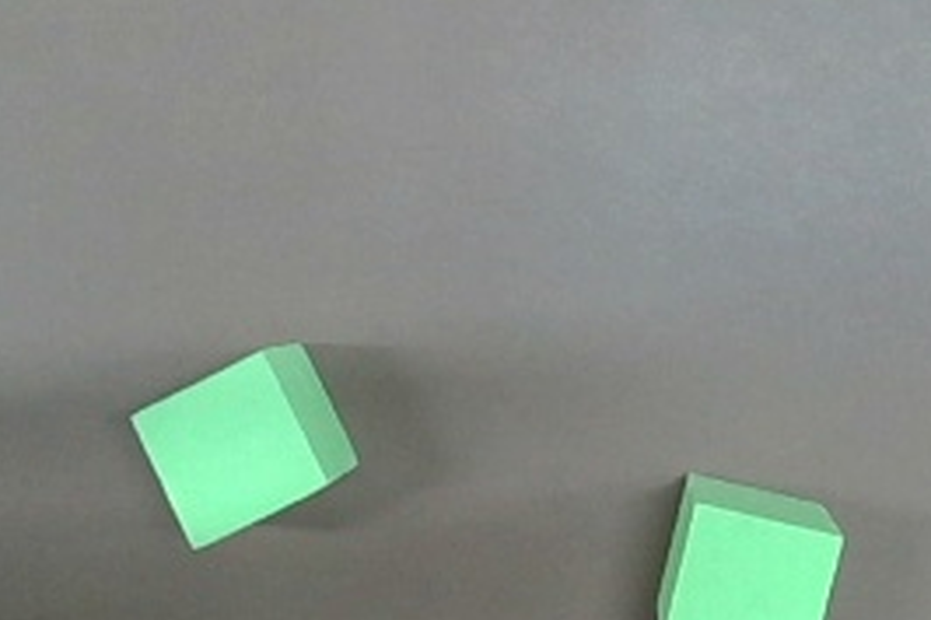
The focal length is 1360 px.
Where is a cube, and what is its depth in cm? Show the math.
Position in the image: (747, 586)
Edge pixels: (671, 559), (828, 596)
Size in pixels = √((828 - 671)² + (596 - 559)²) = 161 px
Physical size ≈ 6.3 cm
Distance = focal length · physical size / size in pixels = 1360 · 6.3 / 161 = 53.2 cm
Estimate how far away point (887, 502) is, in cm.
58.5
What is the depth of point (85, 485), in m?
0.59
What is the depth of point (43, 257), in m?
0.58
